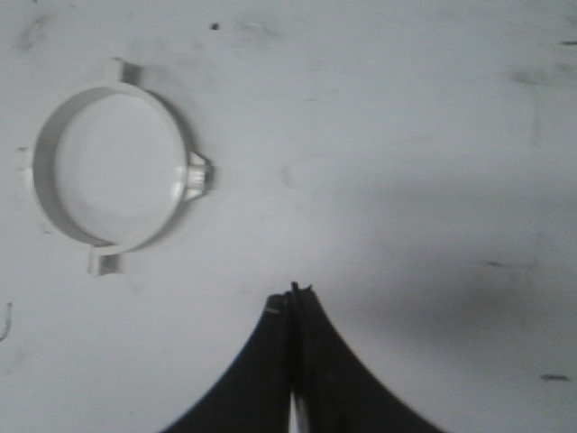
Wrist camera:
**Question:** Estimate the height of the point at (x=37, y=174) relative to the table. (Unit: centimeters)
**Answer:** 1.5 centimetres.

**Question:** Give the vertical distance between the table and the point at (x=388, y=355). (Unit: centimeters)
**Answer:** 0.0 centimetres.

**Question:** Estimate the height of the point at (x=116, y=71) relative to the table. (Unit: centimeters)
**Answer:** 1.5 centimetres.

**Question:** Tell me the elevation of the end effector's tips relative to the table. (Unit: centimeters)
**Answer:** 18.8 centimetres.

